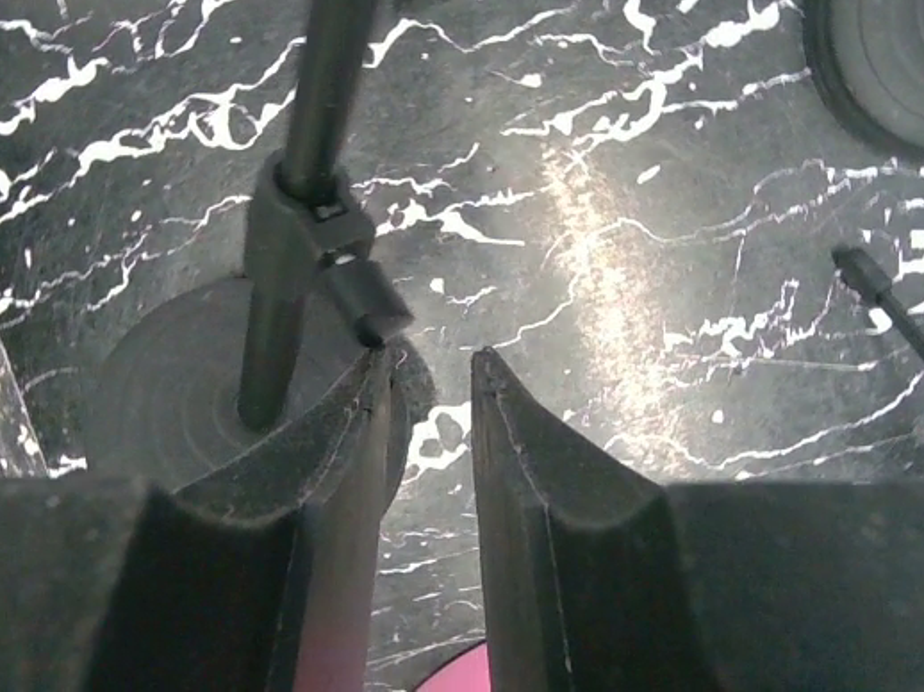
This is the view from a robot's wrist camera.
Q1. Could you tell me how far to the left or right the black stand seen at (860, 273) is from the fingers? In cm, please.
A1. right by 16.2cm

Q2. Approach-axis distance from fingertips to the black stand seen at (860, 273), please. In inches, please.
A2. 3.5in

